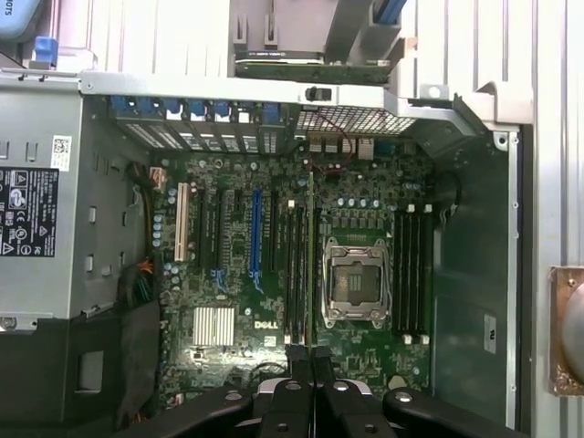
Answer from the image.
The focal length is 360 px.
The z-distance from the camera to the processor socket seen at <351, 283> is 40.8 cm.
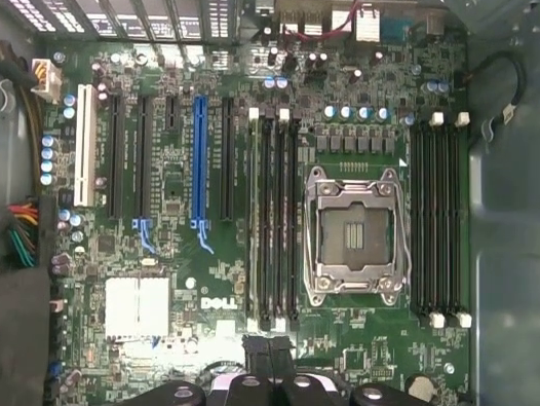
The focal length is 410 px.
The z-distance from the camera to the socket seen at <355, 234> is 30.8 cm.
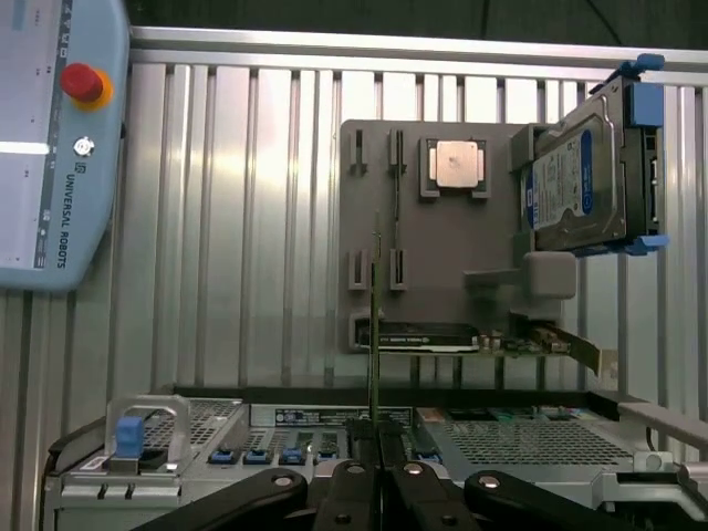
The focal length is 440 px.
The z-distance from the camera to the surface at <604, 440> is 30.6 cm.
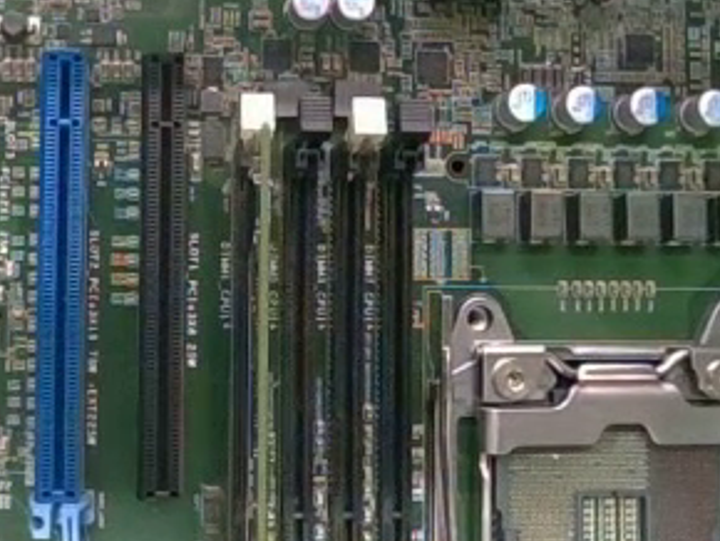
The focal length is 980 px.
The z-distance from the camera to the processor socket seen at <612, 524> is 21.7 cm.
